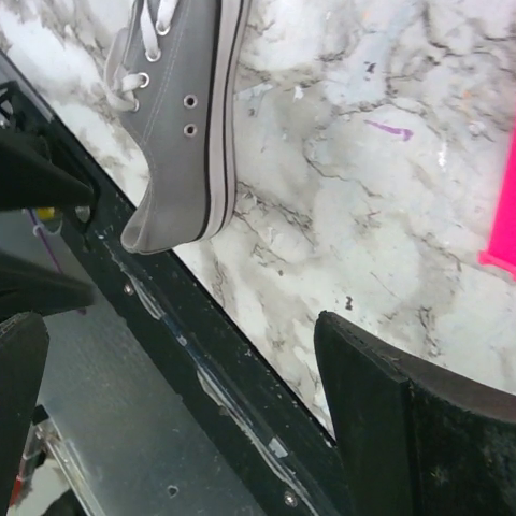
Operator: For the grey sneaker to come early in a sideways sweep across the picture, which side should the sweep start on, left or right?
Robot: Left.
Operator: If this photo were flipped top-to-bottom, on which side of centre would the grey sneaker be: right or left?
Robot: Left.
